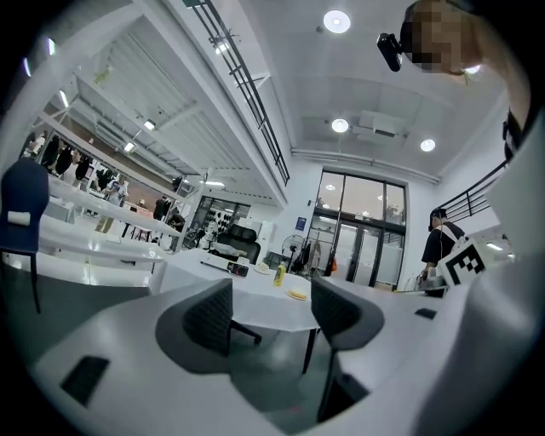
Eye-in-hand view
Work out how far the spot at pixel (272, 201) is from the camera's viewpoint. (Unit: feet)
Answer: 15.8
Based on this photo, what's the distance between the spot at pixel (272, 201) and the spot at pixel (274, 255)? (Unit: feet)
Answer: 6.6
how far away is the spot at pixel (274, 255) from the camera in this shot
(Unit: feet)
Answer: 13.7
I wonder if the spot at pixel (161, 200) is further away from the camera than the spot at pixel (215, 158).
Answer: Yep.
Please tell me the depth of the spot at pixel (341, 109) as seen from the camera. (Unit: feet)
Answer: 10.2
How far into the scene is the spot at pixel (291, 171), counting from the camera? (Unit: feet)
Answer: 16.6
